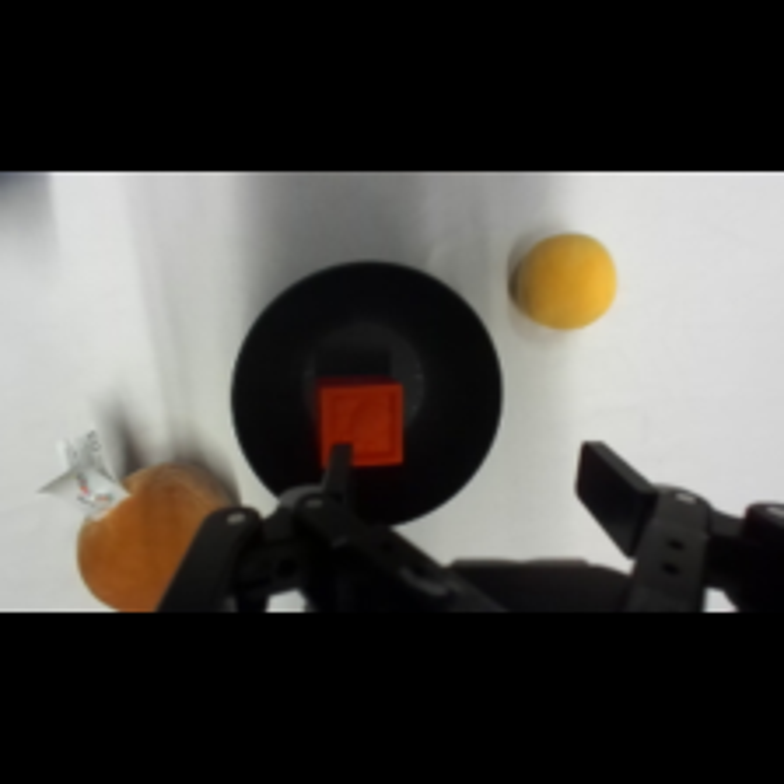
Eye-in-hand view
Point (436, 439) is two centimetres above the work surface.
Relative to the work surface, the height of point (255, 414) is three centimetres.
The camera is thirty-two centimetres above the work surface.
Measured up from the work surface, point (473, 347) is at five centimetres.
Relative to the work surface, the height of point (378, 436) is five centimetres.
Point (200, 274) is zero centimetres above the work surface.
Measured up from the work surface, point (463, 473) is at five centimetres.
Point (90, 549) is five centimetres above the work surface.
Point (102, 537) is five centimetres above the work surface.
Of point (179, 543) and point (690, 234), point (179, 543) is higher.
